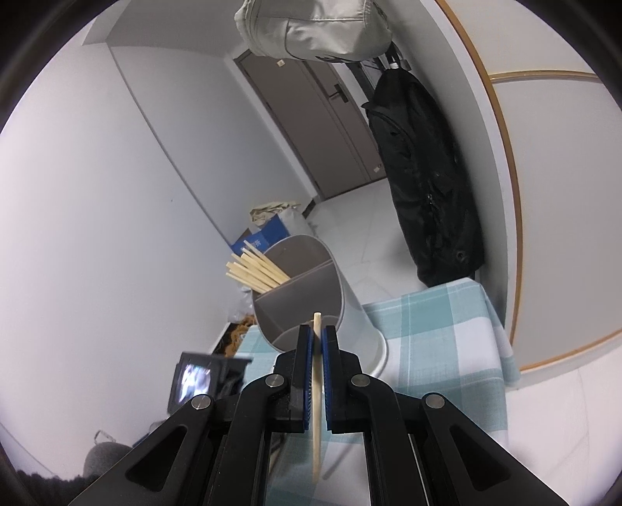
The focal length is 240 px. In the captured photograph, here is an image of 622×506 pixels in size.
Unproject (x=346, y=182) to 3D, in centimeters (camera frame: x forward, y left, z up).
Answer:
(247.8, -29.4, 94.7)

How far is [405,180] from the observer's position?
34.8 centimetres

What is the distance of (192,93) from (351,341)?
2.131 meters

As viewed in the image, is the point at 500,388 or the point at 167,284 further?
the point at 167,284

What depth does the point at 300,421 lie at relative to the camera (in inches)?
2.63

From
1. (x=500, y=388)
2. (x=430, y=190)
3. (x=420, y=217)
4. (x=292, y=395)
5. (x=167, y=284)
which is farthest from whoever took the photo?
(x=167, y=284)

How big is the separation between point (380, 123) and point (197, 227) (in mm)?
1264

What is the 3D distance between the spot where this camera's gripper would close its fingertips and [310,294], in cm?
14.0

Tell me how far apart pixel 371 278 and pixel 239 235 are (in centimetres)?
95.4

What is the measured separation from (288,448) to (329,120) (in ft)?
8.231

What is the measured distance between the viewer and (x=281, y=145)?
2320 millimetres

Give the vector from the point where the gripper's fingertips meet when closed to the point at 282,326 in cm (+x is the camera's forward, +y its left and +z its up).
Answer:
(15.8, 4.7, -3.3)

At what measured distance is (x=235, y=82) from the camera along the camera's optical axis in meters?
1.838

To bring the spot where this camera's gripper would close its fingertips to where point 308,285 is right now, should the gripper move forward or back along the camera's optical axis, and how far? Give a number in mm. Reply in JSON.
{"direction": "forward", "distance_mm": 135}

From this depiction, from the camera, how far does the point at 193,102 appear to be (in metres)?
1.349

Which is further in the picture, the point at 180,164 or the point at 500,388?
the point at 180,164

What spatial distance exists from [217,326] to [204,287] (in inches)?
9.22

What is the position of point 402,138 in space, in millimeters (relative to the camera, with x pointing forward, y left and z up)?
(310, -127, 198)

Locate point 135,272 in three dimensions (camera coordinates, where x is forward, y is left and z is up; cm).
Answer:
(90.5, 88.3, -1.2)

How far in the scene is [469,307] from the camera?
273 mm

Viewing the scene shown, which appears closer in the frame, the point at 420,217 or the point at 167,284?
the point at 420,217

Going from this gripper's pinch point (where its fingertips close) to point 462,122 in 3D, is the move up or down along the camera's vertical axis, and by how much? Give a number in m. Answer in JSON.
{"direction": "up", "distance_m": 0.228}

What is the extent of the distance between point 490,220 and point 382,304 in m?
0.218

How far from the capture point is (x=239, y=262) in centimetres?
27.9

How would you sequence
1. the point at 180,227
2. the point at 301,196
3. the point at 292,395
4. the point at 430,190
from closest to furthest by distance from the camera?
the point at 292,395
the point at 430,190
the point at 180,227
the point at 301,196

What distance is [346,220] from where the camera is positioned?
1.878m

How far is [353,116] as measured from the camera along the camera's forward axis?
197.4 centimetres
